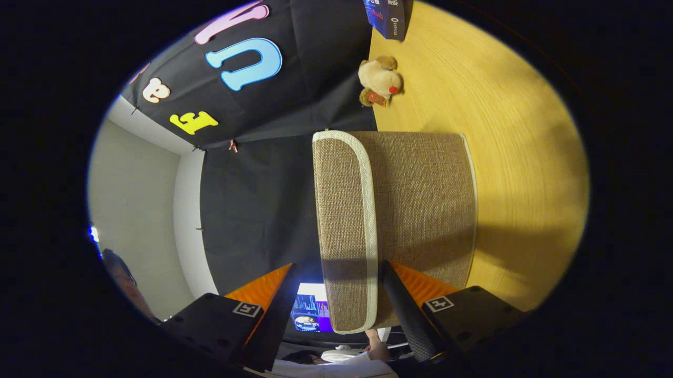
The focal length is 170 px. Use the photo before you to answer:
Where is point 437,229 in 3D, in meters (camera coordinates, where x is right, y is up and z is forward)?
(0.091, -0.036, 0.142)

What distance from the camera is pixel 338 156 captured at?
0.432 feet

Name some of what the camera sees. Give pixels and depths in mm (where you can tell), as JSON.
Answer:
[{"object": "person", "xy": [338, 367]}, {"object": "lit screen", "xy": [311, 310]}, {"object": "woven storage box", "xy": [420, 210], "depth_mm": 142}, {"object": "wooden table", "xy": [520, 157]}, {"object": "dark blue carton", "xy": [388, 18]}, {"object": "small tan plush toy", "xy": [379, 80], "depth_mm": 285}]

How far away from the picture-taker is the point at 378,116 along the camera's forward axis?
554 mm

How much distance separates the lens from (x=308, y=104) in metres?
0.834

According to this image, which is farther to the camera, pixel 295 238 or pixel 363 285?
pixel 295 238

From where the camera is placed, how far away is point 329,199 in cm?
13.2

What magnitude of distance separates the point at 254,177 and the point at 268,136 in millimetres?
340

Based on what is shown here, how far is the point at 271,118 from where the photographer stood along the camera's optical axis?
37.03 inches

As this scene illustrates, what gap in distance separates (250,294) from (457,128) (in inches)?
10.77

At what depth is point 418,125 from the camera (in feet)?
0.879

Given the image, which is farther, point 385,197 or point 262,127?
point 262,127

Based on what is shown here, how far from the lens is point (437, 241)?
0.466 feet

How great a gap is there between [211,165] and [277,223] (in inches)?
35.47

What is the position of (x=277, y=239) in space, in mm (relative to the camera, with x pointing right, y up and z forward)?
(-404, -316, 1016)

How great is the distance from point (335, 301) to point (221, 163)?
1480 millimetres

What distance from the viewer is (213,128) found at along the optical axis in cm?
91.1
